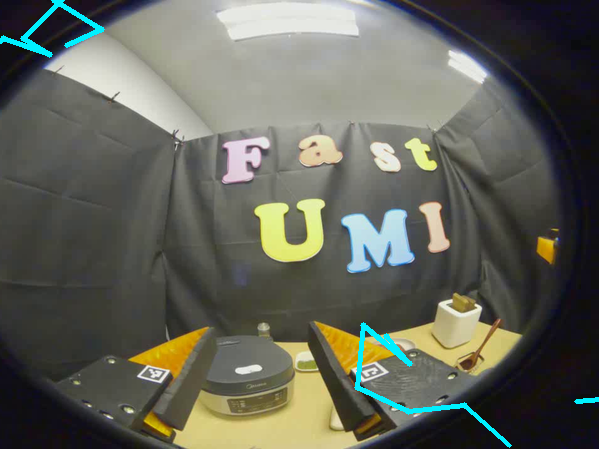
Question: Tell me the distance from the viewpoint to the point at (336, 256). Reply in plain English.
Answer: Close to 98.1 centimeters.

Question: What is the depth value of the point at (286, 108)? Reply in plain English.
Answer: 258.3 centimeters or so.

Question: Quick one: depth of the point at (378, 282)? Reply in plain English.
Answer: I'd say 93.9 centimeters.

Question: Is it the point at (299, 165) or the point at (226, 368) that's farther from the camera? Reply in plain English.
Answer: The point at (299, 165), I'd say.

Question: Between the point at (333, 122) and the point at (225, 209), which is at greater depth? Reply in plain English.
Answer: It's the point at (333, 122).

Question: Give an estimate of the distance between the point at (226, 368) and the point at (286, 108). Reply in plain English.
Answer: They're about 328.3 centimeters apart.

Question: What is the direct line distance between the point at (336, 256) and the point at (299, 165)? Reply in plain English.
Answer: I get 62.8 centimeters.

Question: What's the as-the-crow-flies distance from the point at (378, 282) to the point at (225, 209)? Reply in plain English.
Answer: The distance is about 93.4 centimeters.

